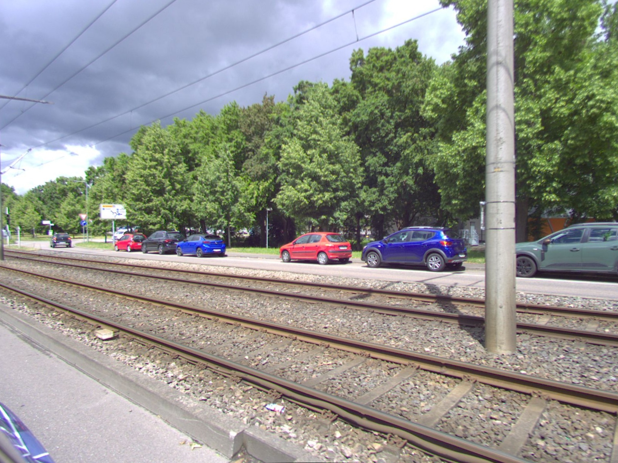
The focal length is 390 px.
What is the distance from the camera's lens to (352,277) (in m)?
12.2

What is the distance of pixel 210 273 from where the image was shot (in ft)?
47.8

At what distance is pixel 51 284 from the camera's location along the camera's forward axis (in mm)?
13033

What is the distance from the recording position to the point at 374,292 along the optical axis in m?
8.96

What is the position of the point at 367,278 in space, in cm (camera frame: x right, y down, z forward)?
(182, 142, 1195)

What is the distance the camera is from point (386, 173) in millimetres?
26819

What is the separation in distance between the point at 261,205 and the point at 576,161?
29.9 m

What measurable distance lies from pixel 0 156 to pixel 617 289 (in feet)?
105

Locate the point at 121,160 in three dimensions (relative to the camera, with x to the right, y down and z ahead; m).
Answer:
(-27.86, -10.26, 57.63)

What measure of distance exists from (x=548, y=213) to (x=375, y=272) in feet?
21.2

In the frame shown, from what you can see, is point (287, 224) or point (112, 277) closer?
point (112, 277)

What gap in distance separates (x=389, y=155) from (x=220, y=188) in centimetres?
1229

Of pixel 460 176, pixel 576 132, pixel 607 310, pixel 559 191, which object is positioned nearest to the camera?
pixel 607 310

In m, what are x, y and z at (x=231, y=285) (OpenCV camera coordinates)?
(-2.32, 1.58, 11.55)

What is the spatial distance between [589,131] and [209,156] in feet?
95.3

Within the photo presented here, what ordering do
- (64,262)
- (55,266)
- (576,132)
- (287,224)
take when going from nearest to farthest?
(576,132)
(55,266)
(64,262)
(287,224)

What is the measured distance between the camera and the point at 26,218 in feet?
218

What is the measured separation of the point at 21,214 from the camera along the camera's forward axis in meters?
76.1

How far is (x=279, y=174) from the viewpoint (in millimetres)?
32657

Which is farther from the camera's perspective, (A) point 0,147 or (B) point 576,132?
(A) point 0,147

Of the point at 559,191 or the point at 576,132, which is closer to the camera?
the point at 576,132

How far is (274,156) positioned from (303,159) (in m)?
12.2

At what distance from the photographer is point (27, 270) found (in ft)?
60.1
